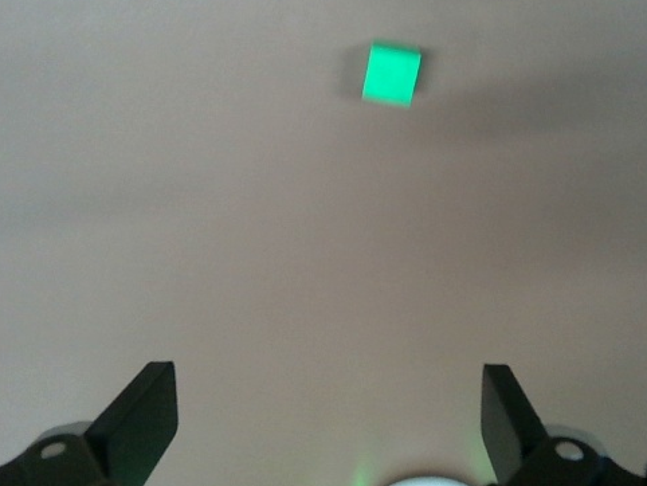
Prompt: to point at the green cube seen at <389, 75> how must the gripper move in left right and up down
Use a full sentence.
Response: The planar move that aligns the end effector with the green cube seen at <389, 75> is 0.030 m right and 0.133 m up.

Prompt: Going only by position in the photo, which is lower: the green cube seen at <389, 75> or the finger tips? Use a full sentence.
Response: In the photo, the finger tips appear lower than the green cube seen at <389, 75>.

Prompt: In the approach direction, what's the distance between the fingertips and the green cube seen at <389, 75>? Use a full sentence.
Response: Measured along the approach axis, the fingertips are short of the green cube seen at <389, 75> by 0.224 m.

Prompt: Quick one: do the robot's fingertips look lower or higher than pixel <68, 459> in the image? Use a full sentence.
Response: The robot's fingertips are higher in the image.

